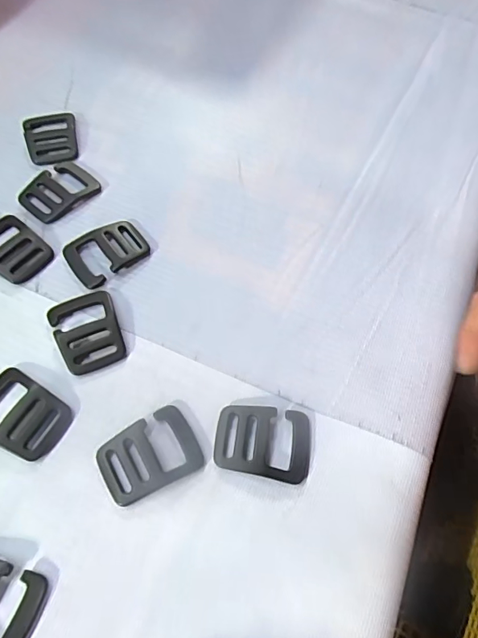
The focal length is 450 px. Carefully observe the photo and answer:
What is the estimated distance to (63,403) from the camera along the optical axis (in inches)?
8.34

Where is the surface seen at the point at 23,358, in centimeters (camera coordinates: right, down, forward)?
(-10.7, 2.0, 22.3)

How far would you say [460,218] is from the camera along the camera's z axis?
283 mm

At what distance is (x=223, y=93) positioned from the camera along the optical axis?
0.32 meters

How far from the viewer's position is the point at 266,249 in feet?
0.87

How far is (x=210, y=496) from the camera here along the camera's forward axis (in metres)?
0.20

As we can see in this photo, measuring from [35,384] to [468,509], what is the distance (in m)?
0.43

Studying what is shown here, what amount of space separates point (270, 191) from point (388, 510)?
193 mm

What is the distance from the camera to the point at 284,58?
0.34 meters

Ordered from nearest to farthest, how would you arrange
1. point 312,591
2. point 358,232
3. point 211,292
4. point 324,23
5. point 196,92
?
point 312,591, point 211,292, point 358,232, point 196,92, point 324,23

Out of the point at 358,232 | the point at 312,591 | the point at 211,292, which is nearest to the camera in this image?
the point at 312,591

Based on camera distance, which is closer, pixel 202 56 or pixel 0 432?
pixel 0 432

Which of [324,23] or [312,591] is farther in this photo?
[324,23]

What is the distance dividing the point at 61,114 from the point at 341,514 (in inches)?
11.55

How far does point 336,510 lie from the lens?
0.20 m

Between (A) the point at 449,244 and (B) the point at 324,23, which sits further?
(B) the point at 324,23

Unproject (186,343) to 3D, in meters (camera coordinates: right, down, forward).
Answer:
(-0.027, 0.013, 0.233)

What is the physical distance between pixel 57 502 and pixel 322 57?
348 millimetres

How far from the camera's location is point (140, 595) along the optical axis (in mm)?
181

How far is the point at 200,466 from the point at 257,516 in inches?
1.30

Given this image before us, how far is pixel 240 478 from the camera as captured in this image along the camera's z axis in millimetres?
202

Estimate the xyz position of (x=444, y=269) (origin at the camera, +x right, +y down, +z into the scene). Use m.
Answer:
(0.120, -0.029, 0.263)

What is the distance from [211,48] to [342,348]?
25.6 cm
